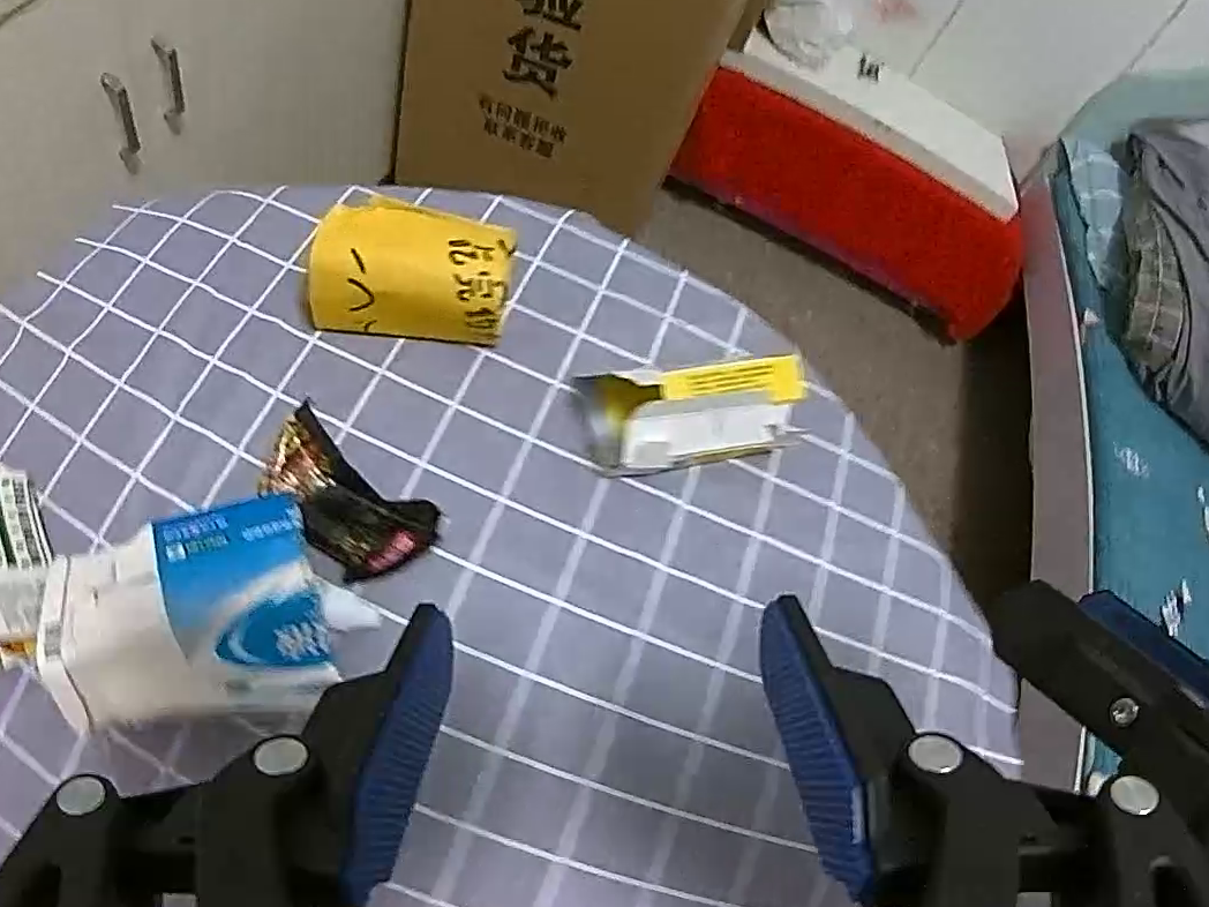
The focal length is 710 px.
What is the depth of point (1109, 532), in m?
0.812
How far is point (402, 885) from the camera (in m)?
0.219
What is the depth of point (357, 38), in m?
0.844
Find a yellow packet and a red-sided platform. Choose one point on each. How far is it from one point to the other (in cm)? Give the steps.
Yellow packet: pixel (395, 268), depth ~ 29.2 cm
Red-sided platform: pixel (772, 158), depth ~ 128.8 cm
Offset across the image ~ 63.6 cm
Depth offset = 128.8 - 29.2 = 99.6 cm
Straight-line distance = sqrt(offset across the image**2 + depth offset**2) = sqrt(63.6**2 + 99.6**2) = 118.2 cm
